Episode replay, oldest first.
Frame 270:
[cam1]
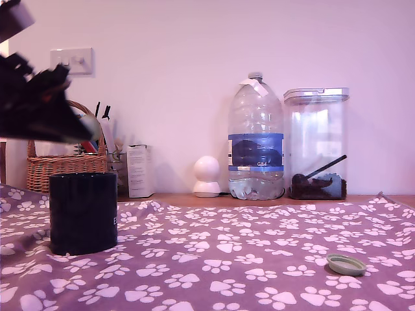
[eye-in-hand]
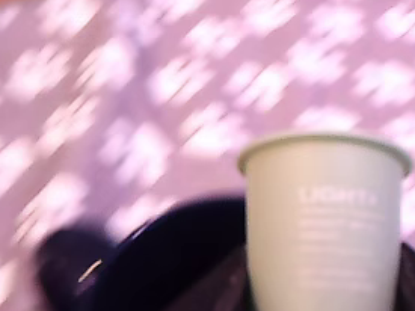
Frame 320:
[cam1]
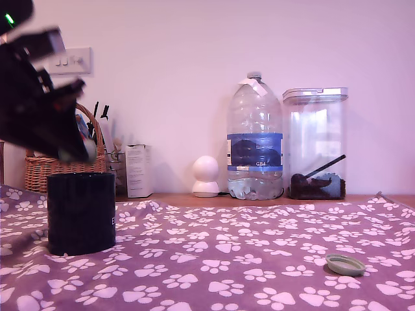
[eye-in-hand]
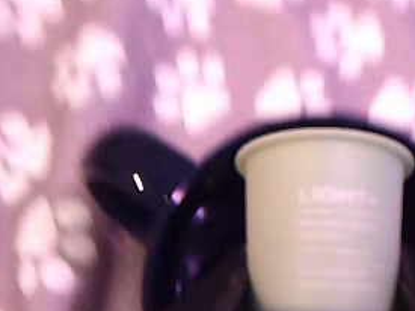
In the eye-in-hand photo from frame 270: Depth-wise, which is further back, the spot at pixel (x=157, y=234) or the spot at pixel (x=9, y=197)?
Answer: the spot at pixel (x=9, y=197)
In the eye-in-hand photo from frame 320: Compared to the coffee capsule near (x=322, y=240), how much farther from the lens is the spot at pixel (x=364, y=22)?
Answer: approx. 17.1 cm
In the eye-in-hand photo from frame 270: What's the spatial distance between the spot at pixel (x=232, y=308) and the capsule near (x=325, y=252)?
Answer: approx. 1.7 cm
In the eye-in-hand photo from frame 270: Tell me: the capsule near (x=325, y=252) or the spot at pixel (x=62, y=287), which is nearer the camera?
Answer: the capsule near (x=325, y=252)
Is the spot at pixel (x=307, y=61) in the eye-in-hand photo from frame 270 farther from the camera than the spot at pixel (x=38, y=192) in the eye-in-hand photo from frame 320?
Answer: yep
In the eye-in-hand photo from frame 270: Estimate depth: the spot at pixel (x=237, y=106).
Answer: approx. 35.5 cm
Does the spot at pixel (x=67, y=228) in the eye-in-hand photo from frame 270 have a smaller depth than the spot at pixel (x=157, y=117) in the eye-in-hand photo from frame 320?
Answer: yep
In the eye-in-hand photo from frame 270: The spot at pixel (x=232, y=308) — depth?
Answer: approx. 10.9 cm
